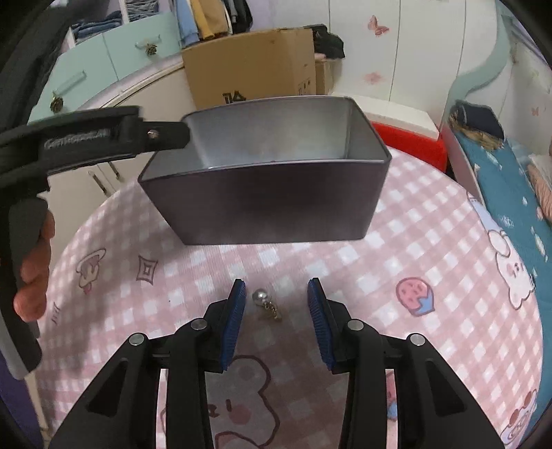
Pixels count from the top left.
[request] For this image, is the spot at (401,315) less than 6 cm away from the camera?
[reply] No
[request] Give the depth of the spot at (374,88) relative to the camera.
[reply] 100.2 cm
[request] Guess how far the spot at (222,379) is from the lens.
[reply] 10.0 cm
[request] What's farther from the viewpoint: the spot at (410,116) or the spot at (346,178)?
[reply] The spot at (410,116)
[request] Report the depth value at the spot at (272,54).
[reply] 49.2 cm
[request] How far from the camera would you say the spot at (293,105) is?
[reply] 15.1 cm
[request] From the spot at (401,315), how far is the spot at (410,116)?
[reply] 123.2 cm
